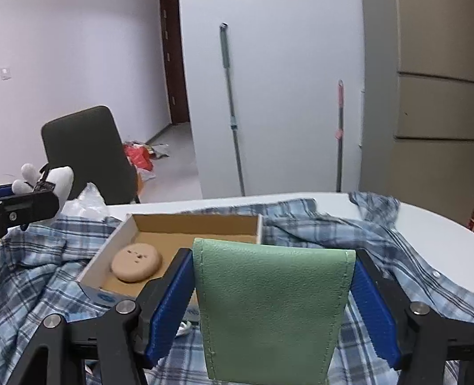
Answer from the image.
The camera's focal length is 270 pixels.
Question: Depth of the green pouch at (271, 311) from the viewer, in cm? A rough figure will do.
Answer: Maybe 11 centimetres.

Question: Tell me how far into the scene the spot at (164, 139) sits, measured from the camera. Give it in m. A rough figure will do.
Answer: Somewhere near 3.62 metres.

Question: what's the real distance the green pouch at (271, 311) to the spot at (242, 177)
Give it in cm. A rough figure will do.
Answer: They're about 147 centimetres apart.

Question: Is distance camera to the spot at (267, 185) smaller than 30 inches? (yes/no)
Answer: No

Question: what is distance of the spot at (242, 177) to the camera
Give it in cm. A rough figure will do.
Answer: The spot at (242, 177) sits about 158 centimetres away.

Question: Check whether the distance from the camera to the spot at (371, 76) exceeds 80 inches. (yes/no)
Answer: No

